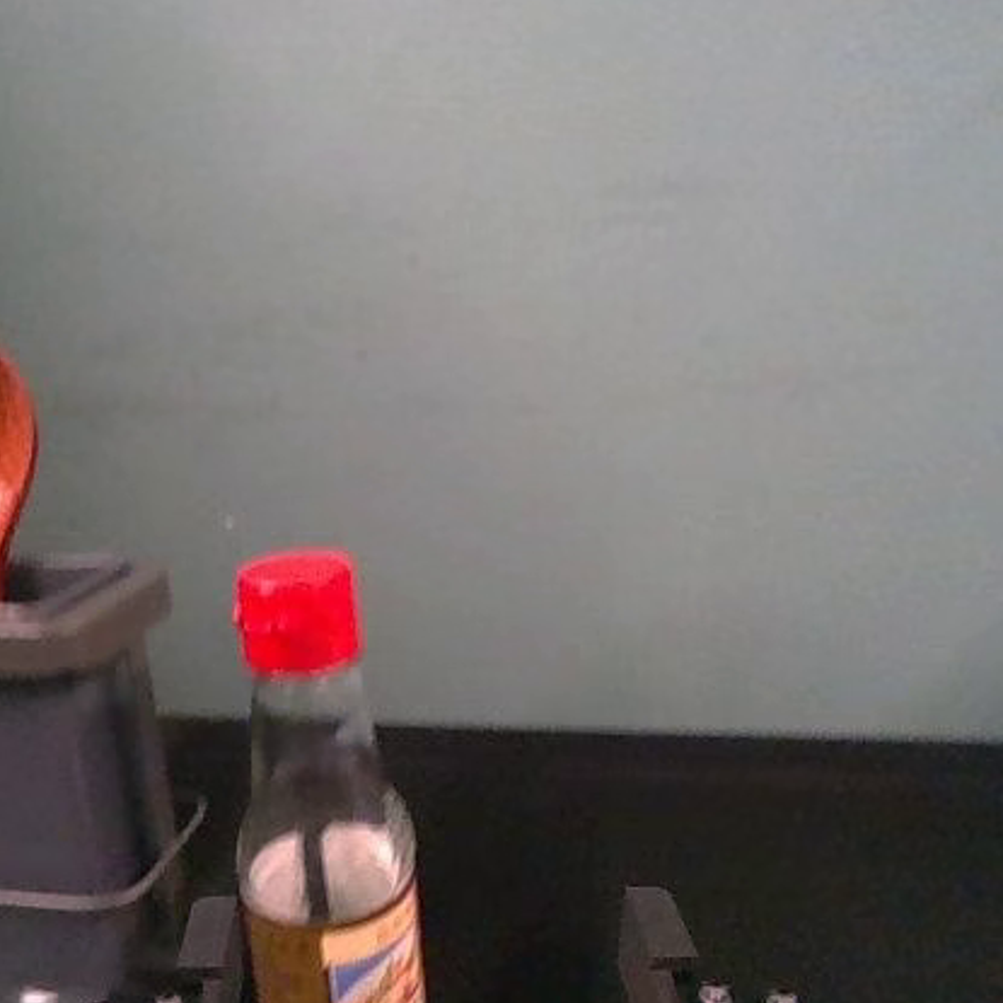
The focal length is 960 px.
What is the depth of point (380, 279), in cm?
75.0
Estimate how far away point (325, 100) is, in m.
0.71
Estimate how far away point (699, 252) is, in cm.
69.7
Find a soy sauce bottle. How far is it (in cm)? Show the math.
Location: (327, 842)
Edge pixels: (238, 847), (412, 835)
Size in pixels = √((412 − 238)² + (847 − 835)²) = 174 px
Actual size ≈ 4.7 cm
Depth = focal length × actual size / size in pixels = 960 × 4.7 / 174 = 25.9 cm
